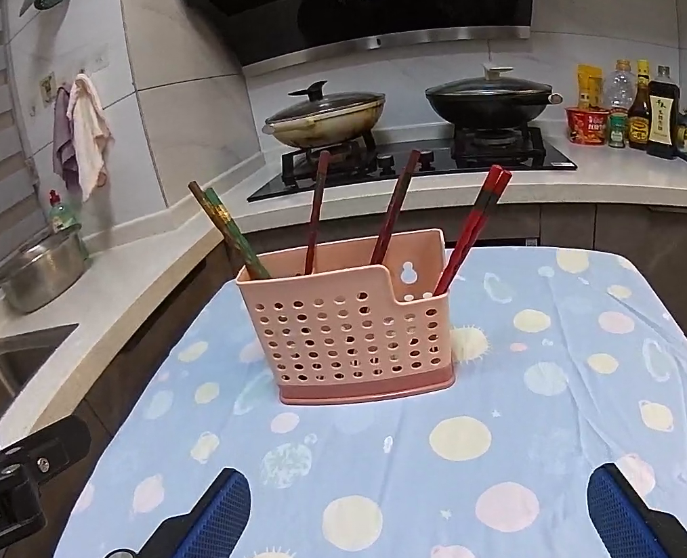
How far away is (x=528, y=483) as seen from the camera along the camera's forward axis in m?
0.28

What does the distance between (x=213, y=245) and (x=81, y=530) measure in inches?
25.37

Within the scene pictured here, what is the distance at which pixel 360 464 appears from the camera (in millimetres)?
334

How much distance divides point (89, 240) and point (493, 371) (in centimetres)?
108.3

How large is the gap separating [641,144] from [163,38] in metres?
1.30

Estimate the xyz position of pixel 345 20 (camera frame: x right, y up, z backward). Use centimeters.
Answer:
(-3.0, 76.8, -107.3)

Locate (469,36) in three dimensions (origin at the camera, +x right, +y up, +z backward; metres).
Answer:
(0.329, 0.744, -1.065)

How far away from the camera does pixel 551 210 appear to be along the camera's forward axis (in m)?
0.76

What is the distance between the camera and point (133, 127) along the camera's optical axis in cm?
84.9

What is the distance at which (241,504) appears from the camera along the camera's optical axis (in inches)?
4.09

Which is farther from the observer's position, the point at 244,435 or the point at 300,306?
the point at 244,435

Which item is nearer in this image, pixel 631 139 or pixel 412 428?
pixel 412 428

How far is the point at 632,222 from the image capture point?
2.344 ft

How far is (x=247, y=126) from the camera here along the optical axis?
52.60 inches

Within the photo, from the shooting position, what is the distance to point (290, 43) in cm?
115.1

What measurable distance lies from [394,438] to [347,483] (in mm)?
61

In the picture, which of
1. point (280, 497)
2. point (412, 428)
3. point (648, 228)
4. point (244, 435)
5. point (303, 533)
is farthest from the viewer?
point (648, 228)

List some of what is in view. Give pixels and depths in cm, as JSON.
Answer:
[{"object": "pink holder", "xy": [350, 334], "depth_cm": 37.1}]
